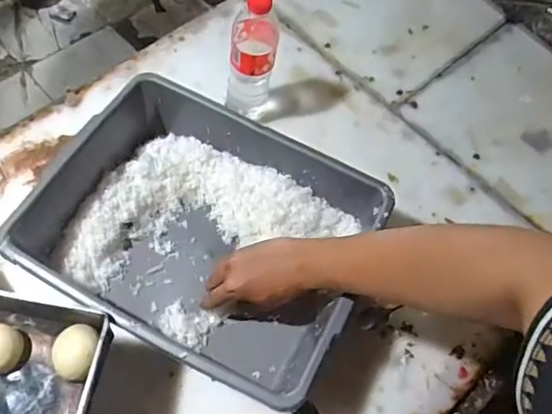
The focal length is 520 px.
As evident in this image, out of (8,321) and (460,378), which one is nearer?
(8,321)

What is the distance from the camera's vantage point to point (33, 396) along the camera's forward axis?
1.810 ft

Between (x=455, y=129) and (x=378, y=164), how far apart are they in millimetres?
172

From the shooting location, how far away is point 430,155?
859 mm

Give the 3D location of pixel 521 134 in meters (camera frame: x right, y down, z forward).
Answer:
(0.438, -0.130, 0.932)

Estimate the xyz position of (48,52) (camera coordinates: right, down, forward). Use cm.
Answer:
(-98.0, -66.4, 221.5)

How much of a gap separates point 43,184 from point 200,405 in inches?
12.92

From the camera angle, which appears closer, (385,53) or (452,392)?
(452,392)

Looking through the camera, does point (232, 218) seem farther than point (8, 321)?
Yes

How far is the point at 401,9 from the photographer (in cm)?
104.0

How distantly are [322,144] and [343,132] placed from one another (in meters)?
0.04

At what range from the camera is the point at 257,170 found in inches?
29.05

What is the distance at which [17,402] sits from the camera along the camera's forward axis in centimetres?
54.7

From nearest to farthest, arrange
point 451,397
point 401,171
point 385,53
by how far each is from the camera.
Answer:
point 451,397 < point 401,171 < point 385,53

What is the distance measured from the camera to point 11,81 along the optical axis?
204.6cm

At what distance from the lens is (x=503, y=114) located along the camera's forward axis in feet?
3.12

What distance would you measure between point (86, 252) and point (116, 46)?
1.95m

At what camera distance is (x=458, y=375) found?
2.224ft

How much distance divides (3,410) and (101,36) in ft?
7.00

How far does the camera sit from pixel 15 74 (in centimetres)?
206.8

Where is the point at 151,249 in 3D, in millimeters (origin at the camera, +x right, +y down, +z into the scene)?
(-173, 59, 716)

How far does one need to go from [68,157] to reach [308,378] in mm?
389

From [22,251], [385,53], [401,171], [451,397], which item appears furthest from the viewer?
[385,53]
